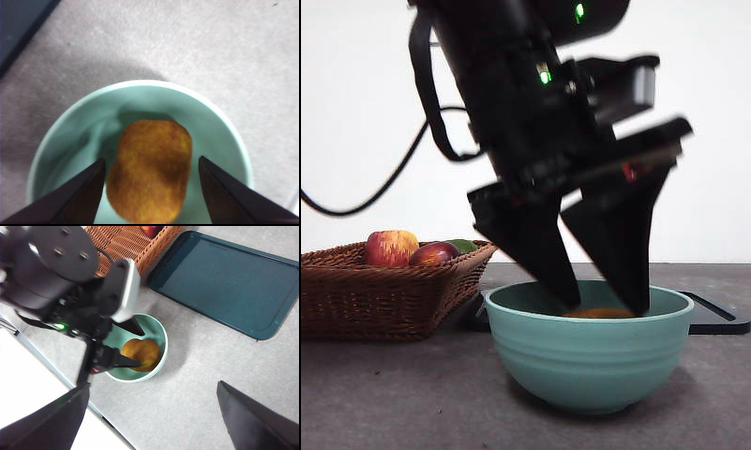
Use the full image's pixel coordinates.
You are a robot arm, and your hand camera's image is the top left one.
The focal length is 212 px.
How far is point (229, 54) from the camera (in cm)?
18.3
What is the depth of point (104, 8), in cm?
17.3
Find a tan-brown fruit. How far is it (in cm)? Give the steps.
Location: (149, 170)
Opposite edges: (112, 165), (188, 178)
Size in the image = √((188 - 112)² + (178 - 165)²) = 77 px
True size ≈ 4.9 cm
Distance from the camera = focal length × true size / size in the image = 212 × 4.9 / 77 = 13.5 cm
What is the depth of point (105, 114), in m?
0.15
